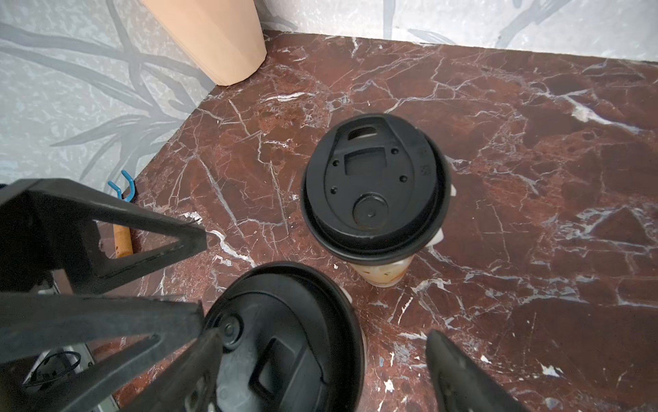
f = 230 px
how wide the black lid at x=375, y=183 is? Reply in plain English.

Maybe 8.1 cm.

